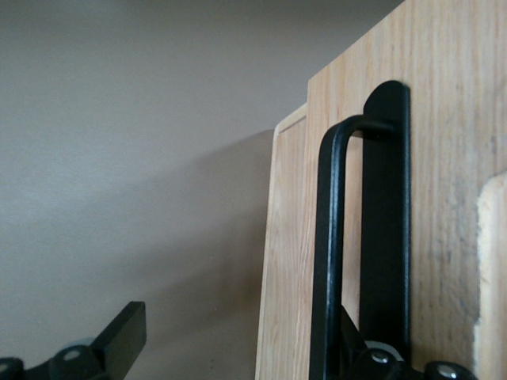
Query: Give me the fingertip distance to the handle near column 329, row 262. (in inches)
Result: roughly 2.4 in
